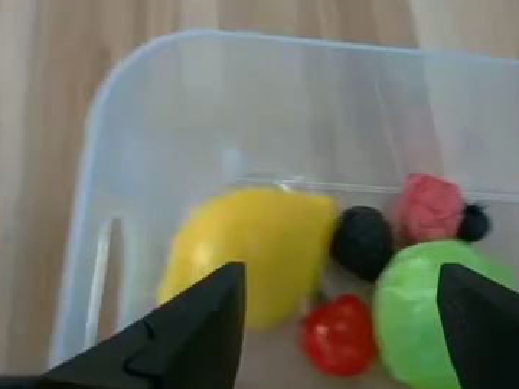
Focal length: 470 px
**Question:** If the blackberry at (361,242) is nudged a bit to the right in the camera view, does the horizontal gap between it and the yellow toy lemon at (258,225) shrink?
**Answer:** No

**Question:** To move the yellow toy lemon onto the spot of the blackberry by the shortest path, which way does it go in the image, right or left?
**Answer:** Right

